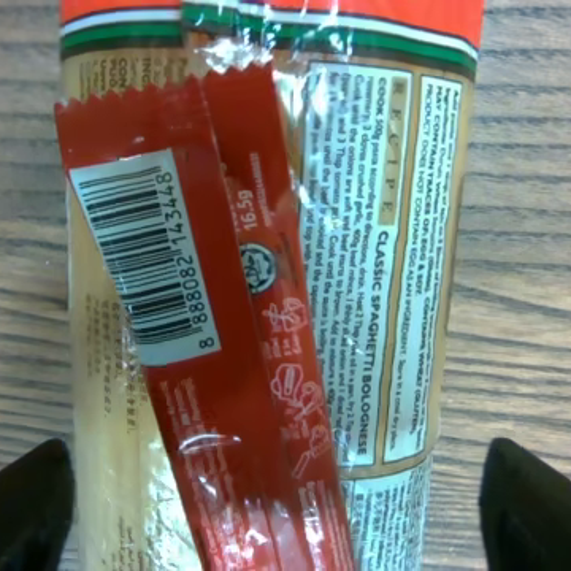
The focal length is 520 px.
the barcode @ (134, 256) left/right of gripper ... left
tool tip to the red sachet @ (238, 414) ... 0.013 metres
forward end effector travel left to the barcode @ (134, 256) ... 0.008 metres
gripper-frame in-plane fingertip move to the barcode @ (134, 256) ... left by 0.021 metres and up by 0.039 metres
